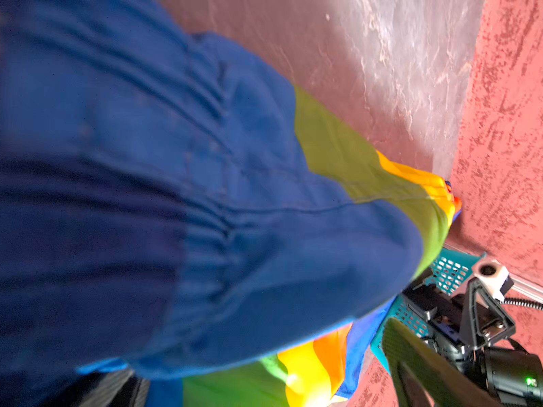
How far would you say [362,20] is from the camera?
12.0cm

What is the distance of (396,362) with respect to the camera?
8.7 centimetres

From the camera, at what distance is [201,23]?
70 millimetres

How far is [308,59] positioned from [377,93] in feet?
0.25

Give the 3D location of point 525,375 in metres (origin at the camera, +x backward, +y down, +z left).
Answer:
(-0.319, 0.222, -0.351)

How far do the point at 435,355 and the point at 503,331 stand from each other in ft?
1.12

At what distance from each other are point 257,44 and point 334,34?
1.88 inches

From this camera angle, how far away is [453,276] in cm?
51.0

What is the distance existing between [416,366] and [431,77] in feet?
0.76

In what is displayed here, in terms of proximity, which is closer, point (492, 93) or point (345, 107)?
point (345, 107)

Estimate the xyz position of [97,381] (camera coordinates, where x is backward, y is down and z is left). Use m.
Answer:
(-0.064, 0.047, 0.049)

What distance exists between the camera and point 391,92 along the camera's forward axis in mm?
169

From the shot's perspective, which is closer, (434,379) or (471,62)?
(434,379)

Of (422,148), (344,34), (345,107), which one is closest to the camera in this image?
(344,34)

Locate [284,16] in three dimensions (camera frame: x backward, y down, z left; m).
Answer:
(-0.089, -0.068, -0.005)

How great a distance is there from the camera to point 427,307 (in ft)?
1.18

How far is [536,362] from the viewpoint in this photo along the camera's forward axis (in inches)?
12.76

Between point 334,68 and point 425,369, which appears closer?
point 425,369

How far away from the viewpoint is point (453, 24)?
0.20 meters

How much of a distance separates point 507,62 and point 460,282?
0.40 m

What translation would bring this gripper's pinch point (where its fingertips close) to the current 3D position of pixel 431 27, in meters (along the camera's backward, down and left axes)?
(-0.080, -0.176, -0.124)

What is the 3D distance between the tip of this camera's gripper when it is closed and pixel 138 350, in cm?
4.8

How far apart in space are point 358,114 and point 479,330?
31.7 cm

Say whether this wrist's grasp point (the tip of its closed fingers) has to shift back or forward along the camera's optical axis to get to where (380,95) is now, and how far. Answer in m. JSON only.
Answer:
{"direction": "forward", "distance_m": 0.067}

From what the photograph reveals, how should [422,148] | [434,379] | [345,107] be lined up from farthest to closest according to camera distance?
[422,148], [345,107], [434,379]

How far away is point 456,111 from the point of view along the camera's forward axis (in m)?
0.32

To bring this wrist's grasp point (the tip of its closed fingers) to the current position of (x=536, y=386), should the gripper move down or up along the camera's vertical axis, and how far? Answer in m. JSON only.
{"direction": "down", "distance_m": 0.179}
